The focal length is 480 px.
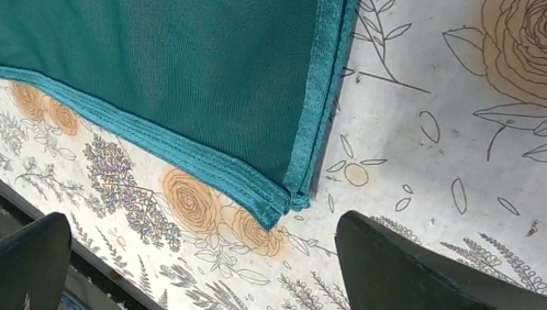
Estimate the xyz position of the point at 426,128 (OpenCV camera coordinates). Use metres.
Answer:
(0.047, -0.008, 0.156)

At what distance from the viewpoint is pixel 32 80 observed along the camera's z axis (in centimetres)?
26.2

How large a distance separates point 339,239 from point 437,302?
0.063 meters

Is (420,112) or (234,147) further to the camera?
(234,147)

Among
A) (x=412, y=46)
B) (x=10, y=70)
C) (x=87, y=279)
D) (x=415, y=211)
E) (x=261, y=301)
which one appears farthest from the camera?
(x=87, y=279)

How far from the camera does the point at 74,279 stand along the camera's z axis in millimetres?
385

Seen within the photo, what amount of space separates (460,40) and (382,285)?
0.235 ft

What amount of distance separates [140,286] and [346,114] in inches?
8.48

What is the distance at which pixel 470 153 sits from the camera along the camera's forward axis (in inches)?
5.99

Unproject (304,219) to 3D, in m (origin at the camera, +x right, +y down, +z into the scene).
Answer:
(0.012, 0.027, 0.203)

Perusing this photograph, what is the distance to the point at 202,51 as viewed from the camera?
0.189 metres

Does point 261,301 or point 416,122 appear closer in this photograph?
point 416,122

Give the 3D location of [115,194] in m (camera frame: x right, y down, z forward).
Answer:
(-0.097, 0.024, 0.283)

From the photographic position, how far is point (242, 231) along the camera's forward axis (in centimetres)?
22.9

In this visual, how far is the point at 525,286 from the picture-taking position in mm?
161

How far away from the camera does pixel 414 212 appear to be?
0.564ft

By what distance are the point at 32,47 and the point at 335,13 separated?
0.186 meters

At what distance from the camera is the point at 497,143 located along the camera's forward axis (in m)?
0.147

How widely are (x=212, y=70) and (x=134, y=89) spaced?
0.173 feet

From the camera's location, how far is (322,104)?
6.61 inches

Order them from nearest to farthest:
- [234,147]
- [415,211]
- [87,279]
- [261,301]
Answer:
[415,211] < [234,147] < [261,301] < [87,279]

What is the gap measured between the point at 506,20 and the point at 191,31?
0.109m

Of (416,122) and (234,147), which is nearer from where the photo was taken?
(416,122)
